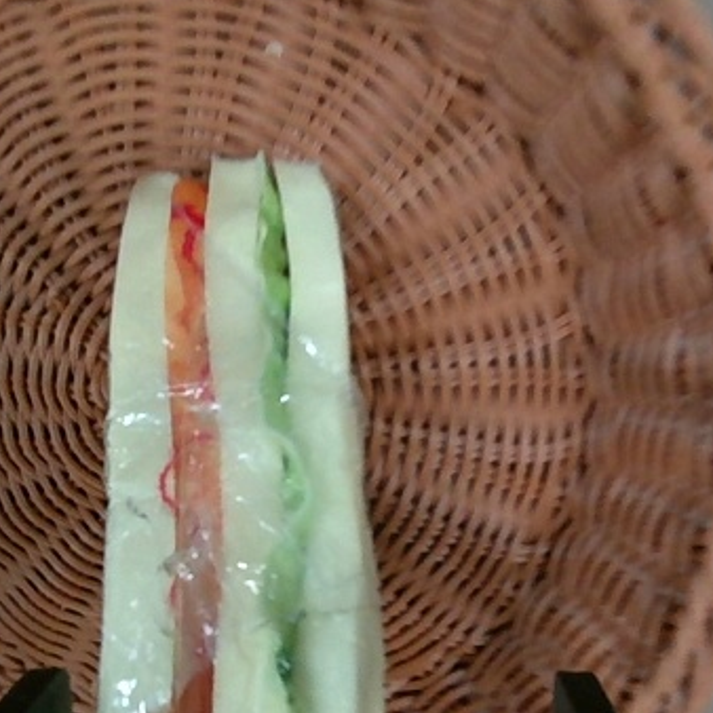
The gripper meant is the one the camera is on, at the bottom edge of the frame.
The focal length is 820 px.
Getting the TCP in line with the sandwich located at <243, 541> takes 1.2 centimeters left and 3.4 centimeters up.
